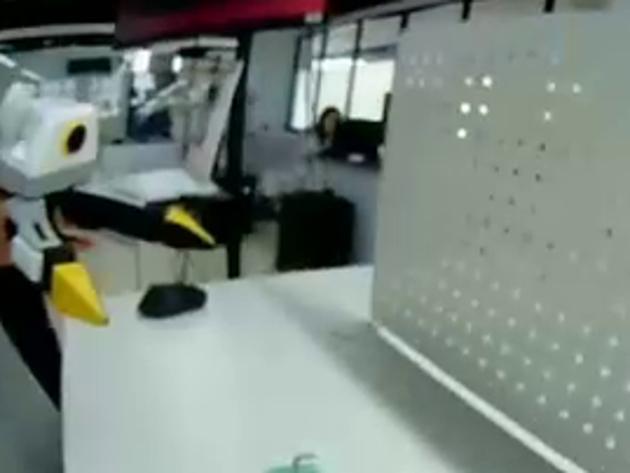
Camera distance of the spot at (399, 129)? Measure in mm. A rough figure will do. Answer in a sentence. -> From the lens, the spot at (399, 129) is about 556 millimeters away.
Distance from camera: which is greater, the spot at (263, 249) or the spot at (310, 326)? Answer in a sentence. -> Of the spot at (263, 249) and the spot at (310, 326), the one sitting further away is the spot at (263, 249).
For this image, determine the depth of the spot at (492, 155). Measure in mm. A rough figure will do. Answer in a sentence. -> In this image, the depth of the spot at (492, 155) is roughly 418 millimeters.
